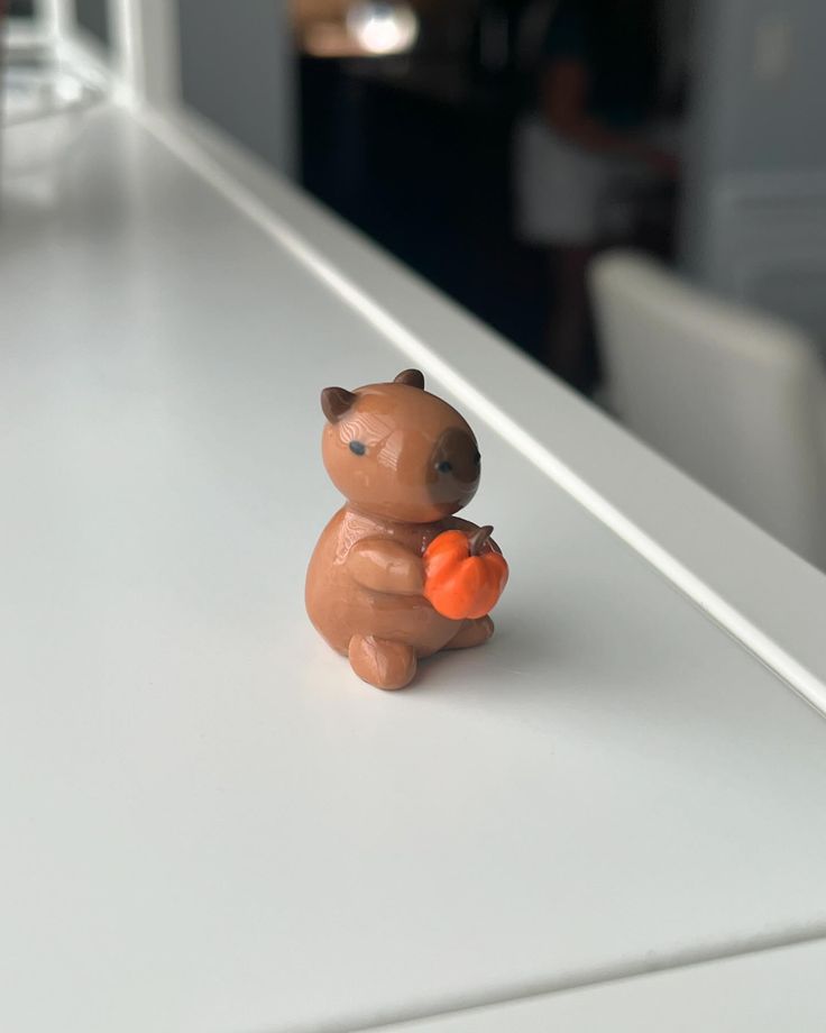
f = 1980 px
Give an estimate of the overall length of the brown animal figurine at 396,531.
4 cm

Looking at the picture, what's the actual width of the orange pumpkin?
1 cm

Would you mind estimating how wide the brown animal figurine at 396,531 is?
2 cm

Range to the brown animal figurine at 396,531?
25 cm

